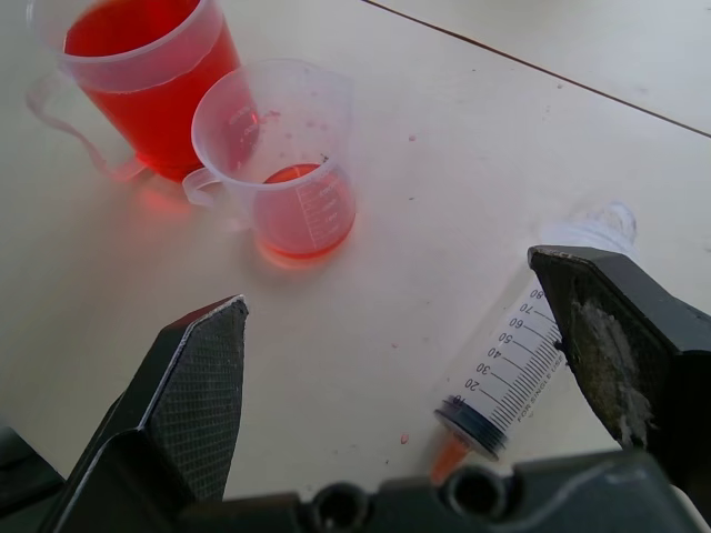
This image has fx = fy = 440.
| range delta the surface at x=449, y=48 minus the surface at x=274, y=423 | 10.1 centimetres |
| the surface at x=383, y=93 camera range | 30.9 centimetres |
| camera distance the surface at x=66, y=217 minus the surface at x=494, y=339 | 6.7 centimetres |
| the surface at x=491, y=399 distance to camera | 19.4 centimetres |
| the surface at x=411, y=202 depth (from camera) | 27.4 centimetres |
